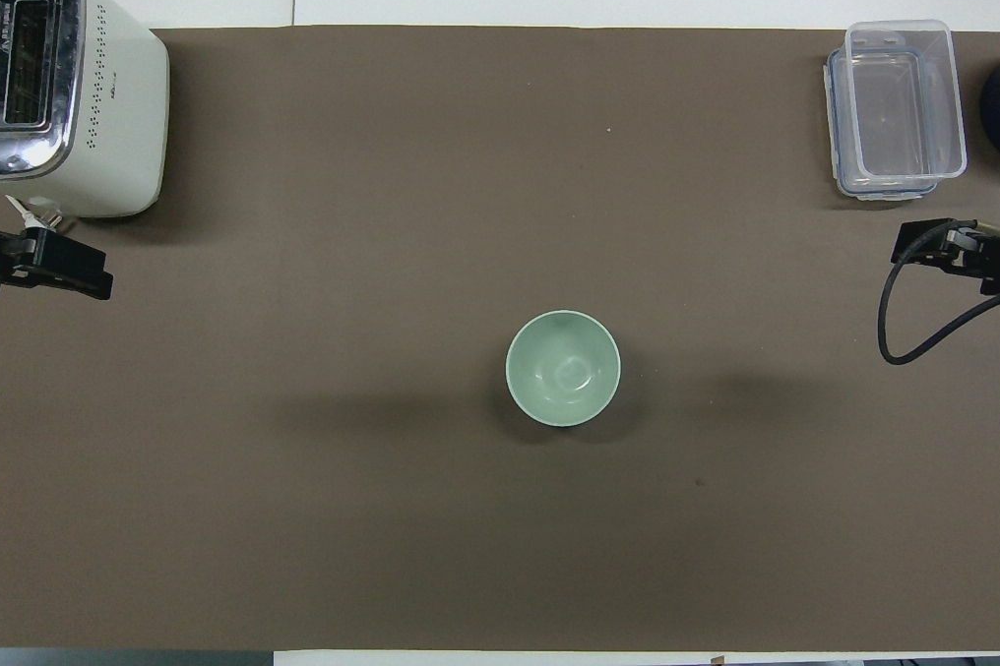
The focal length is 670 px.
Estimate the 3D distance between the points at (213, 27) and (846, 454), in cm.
100.0
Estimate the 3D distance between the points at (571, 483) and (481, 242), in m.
0.33
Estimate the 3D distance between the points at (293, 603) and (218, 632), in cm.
9.5
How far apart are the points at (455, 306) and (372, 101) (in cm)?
29.6
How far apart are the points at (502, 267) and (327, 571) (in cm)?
43.0
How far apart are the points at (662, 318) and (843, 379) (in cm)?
24.0
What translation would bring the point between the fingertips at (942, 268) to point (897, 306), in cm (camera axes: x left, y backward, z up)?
-6.5, -22.4, -3.4
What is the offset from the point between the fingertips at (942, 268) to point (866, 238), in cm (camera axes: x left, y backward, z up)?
-3.5, -24.4, 5.4
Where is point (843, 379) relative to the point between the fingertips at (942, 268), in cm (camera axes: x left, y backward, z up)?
0.4, -22.0, -12.5
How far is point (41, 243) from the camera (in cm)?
44.6
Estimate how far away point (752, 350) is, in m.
0.85
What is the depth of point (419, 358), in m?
0.85
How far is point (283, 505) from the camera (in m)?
0.82
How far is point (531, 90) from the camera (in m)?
0.89
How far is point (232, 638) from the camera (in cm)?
80.9
